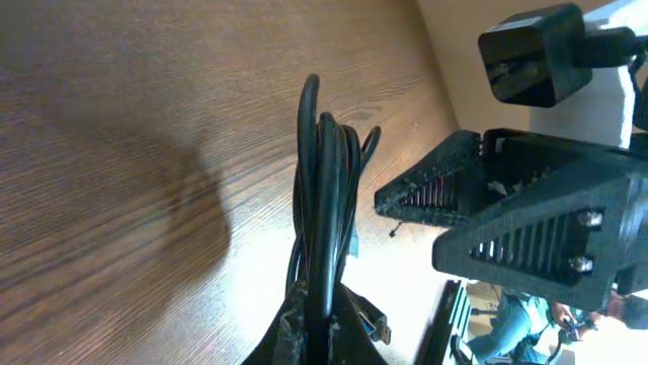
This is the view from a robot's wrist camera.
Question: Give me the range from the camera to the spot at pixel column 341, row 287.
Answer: 0.087 m, roughly.

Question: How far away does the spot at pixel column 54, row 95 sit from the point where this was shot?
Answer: Depth: 0.180 m.

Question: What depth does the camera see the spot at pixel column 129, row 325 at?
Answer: Its depth is about 0.186 m.

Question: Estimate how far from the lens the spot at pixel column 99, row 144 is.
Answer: Close to 0.193 m.

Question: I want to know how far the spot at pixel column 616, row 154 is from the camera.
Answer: The depth is 0.147 m.

